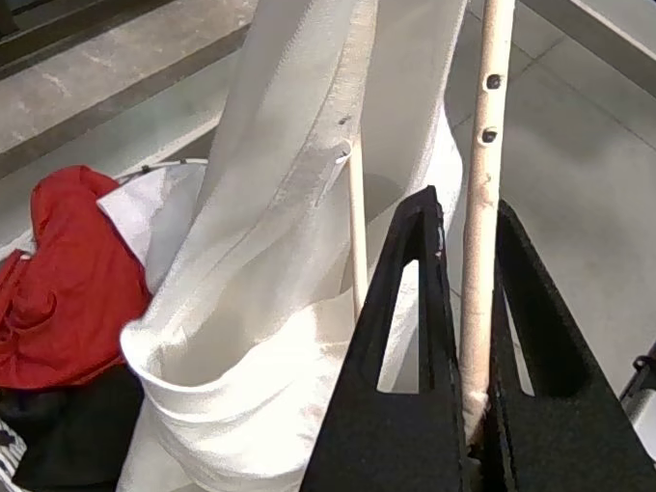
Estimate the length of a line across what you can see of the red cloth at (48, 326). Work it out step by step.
Physical size: about 16.7 cm
Opposite edges: (15, 388), (108, 220)
Apparent size = sqrt((108 - 15)^2 + (388 - 220)^2) = 192 px
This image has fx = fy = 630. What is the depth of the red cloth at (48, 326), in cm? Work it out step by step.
Distance from the camera = focal length * physical size / apparent size = 630 * 16.7 / 192 = 54.8 cm
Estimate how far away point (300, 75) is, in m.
0.15
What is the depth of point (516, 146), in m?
1.24
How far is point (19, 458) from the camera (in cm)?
52.6
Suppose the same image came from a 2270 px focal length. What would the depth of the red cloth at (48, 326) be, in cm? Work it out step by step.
Distance from the camera = focal length * physical size / apparent size = 2270 * 16.7 / 192 = 197.4 cm
